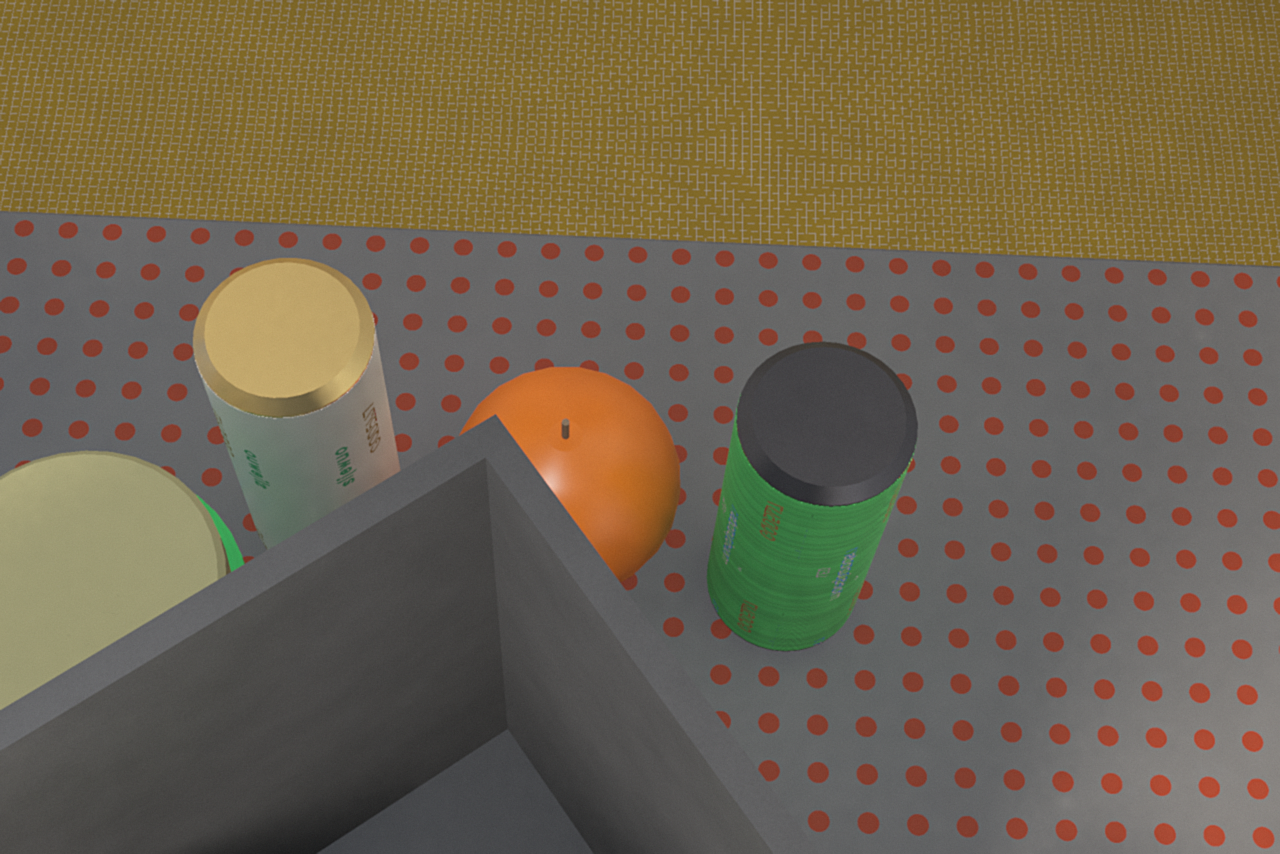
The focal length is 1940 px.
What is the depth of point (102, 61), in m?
1.865
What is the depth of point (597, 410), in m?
0.630
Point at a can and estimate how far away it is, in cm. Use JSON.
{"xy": [807, 492], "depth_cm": 55.2}
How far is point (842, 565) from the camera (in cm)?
60.0
